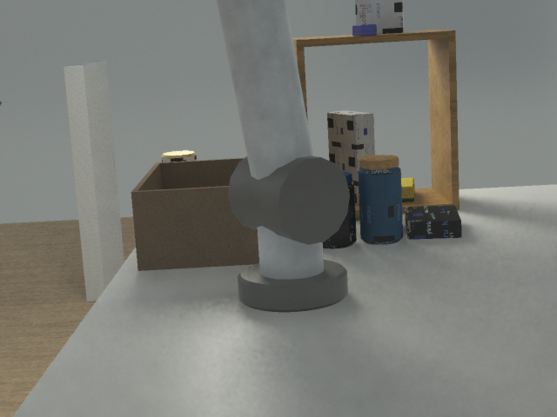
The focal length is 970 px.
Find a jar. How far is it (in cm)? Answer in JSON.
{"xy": [380, 199], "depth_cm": 150.8}
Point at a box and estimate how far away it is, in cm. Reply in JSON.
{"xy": [432, 222], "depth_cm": 154.2}
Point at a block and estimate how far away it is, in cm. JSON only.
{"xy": [364, 29], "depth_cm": 170.1}
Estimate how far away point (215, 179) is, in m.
1.72
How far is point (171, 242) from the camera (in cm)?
144.3
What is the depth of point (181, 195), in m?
1.43
